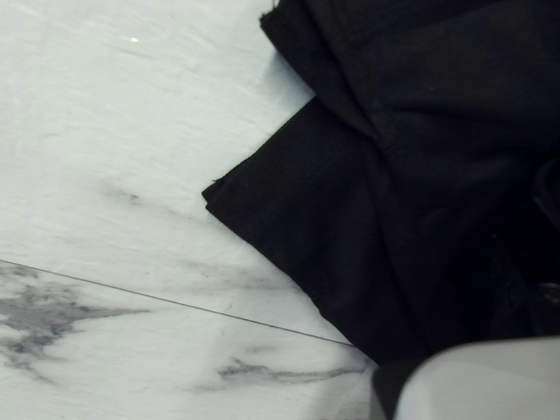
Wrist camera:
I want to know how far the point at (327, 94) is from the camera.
7 in.

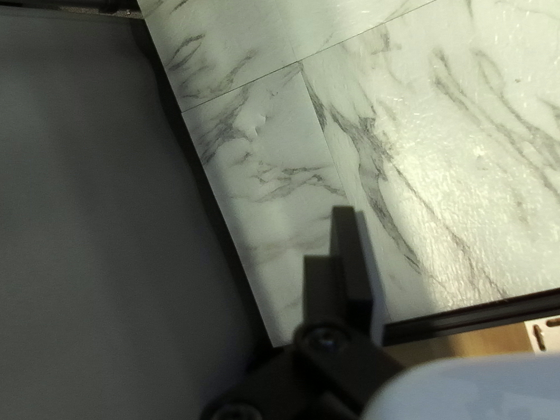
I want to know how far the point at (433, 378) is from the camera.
3 in.

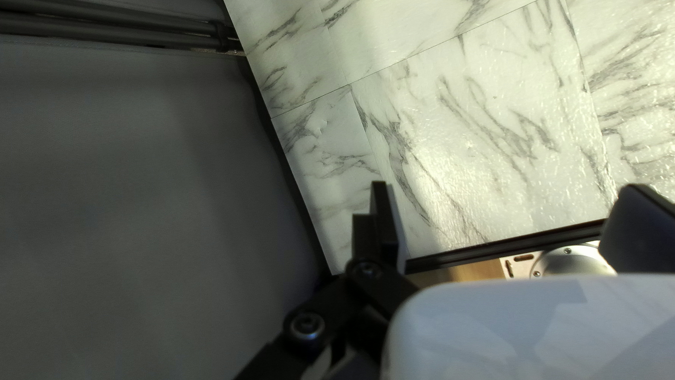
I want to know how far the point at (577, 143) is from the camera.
20 in.

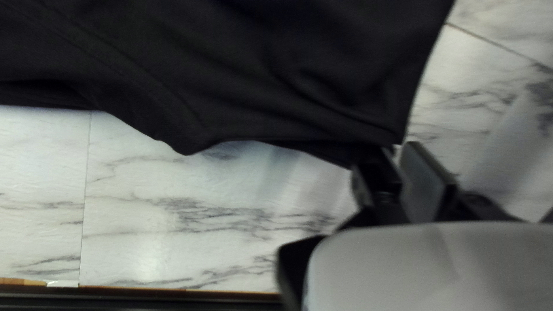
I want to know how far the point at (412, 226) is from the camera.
3 in.

